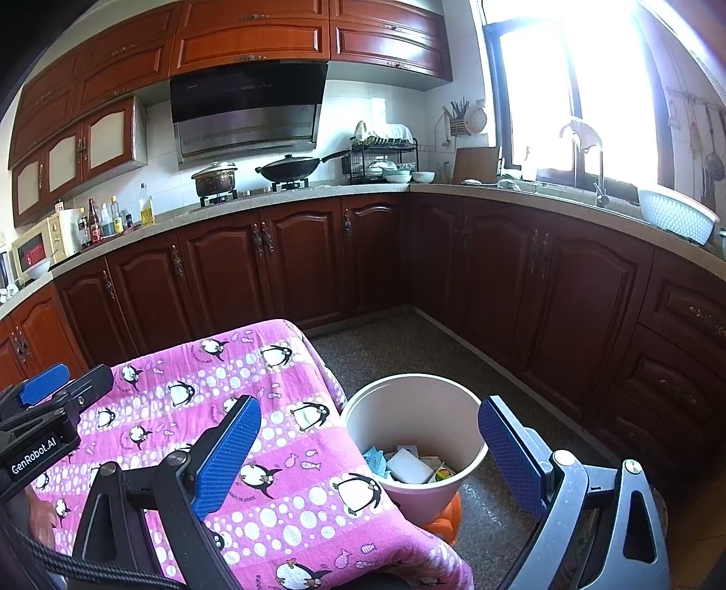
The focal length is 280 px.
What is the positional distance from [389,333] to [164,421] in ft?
4.319

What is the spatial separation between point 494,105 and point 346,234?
4.449ft

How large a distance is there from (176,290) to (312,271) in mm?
699

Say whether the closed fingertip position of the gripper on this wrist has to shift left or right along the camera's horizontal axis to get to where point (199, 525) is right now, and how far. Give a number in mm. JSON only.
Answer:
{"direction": "left", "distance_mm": 42}

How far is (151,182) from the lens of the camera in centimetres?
119.1

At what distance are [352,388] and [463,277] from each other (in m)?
0.724

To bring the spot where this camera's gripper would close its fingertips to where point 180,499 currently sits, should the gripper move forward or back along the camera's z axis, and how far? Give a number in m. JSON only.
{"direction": "back", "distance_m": 0.077}

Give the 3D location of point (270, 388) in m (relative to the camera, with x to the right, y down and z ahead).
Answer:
(-0.153, 0.105, 0.422)

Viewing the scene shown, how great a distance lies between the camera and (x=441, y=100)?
5.099 ft

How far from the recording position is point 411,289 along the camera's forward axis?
1.687 metres

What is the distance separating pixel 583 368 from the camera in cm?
75.0

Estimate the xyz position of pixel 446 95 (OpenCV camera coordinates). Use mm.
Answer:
(597, -1675, 1499)

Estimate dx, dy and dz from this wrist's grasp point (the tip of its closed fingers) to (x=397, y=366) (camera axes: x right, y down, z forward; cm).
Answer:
(15.2, 17.5, 120.0)

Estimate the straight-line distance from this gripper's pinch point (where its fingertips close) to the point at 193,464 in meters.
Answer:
0.083

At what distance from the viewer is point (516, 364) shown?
1070 millimetres

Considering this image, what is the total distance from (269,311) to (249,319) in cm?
11.3

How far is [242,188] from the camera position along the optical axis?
4.908ft

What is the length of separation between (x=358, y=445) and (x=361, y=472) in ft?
0.886

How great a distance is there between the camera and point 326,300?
1.501 meters

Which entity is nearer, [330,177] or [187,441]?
[187,441]

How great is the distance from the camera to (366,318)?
1.673m

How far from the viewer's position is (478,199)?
3.298ft

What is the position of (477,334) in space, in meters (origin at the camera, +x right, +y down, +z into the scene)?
(0.533, 0.057, 1.271)

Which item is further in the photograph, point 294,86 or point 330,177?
point 330,177

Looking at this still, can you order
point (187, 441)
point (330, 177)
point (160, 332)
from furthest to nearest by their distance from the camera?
point (330, 177)
point (160, 332)
point (187, 441)

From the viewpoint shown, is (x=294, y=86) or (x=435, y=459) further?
(x=294, y=86)

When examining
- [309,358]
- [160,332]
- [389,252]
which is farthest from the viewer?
[389,252]
